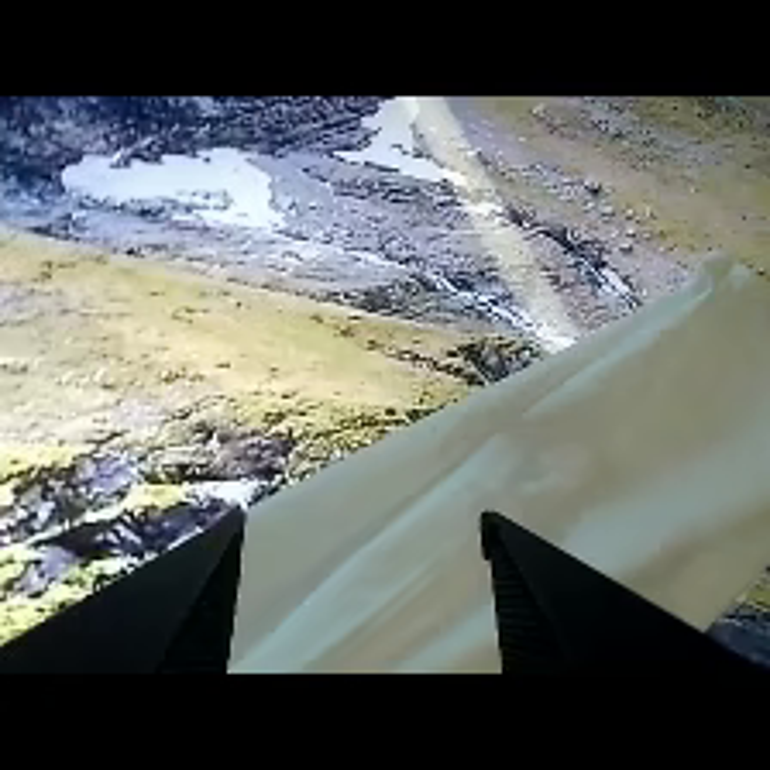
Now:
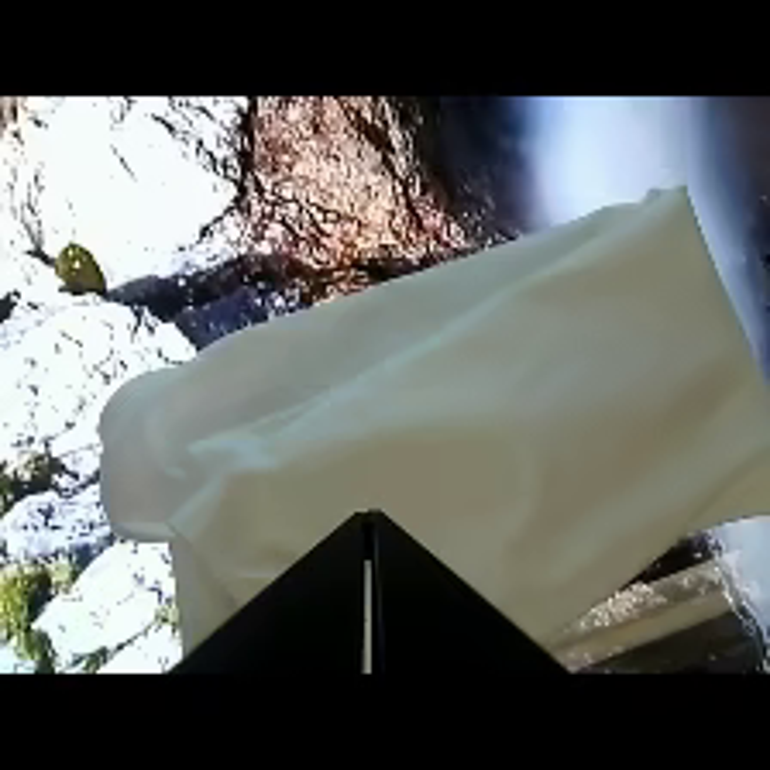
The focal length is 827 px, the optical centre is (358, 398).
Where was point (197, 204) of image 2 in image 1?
out of view
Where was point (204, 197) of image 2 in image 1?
out of view
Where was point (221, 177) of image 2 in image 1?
out of view
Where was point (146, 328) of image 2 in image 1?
out of view
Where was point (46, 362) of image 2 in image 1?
out of view
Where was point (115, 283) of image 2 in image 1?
out of view
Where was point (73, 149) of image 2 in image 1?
out of view
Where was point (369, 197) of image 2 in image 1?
out of view
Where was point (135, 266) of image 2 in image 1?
out of view
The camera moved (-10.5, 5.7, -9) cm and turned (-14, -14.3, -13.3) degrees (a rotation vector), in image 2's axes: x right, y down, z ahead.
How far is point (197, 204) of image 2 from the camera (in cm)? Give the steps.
Same point in image 1: out of view, so can't triangulate
Depth by eye ~ 40.2 cm
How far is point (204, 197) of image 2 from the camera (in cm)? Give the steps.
Same point in image 1: out of view, so can't triangulate
Depth by eye ~ 40.3 cm
